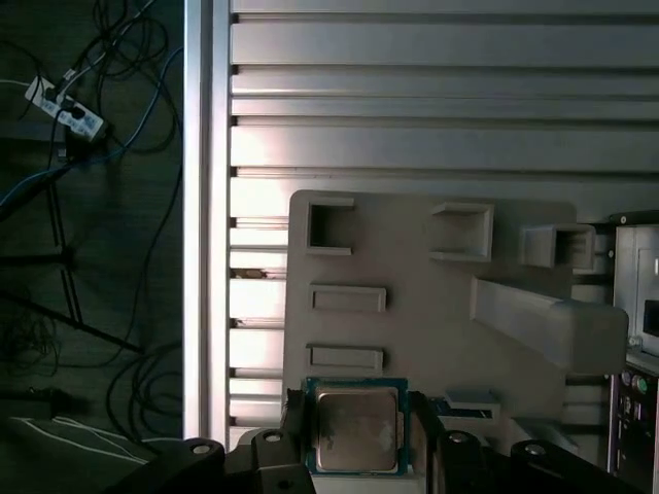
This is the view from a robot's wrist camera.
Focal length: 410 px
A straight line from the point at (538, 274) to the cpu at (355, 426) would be 22.4 centimetres long.
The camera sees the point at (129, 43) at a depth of 113.8 centimetres.
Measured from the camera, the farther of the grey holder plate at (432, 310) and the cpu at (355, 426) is the grey holder plate.
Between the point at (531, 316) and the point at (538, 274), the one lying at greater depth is the point at (538, 274).
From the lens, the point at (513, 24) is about 30.7 centimetres away.
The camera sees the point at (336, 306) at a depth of 30.4 centimetres.
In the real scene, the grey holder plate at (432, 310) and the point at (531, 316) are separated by 10.6 centimetres, point to point.
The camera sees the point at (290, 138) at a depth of 31.6 centimetres.
